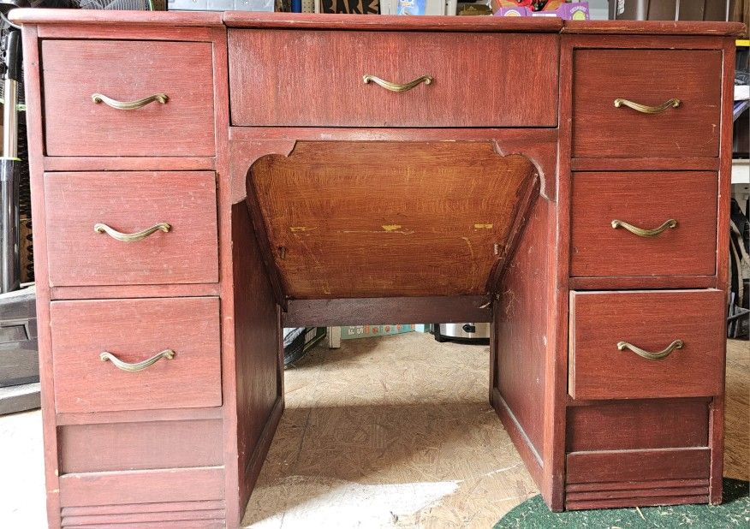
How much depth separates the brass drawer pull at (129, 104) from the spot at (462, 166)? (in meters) 0.123 m
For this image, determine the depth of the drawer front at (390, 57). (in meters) 0.835 m
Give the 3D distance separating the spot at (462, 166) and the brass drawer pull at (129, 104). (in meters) 0.499 m
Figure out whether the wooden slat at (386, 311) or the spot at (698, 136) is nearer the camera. the spot at (698, 136)
